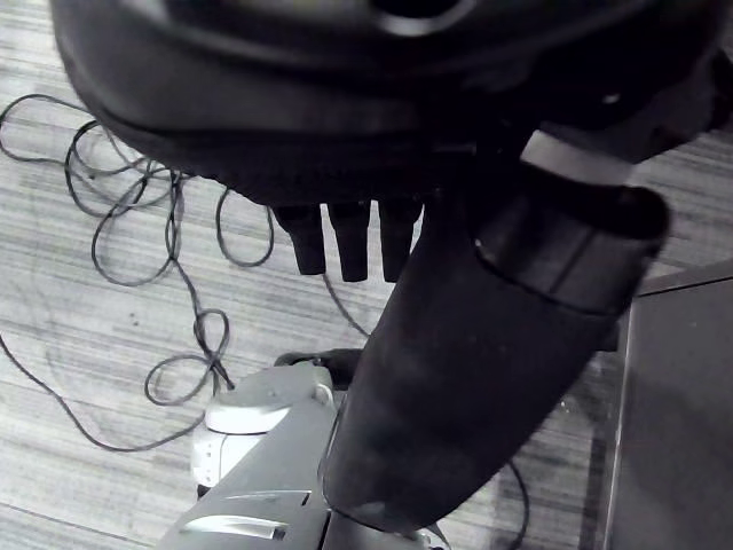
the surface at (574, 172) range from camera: 63mm
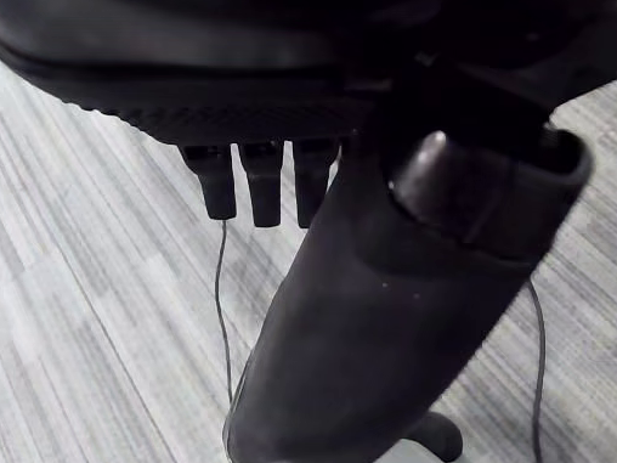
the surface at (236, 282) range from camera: 671mm
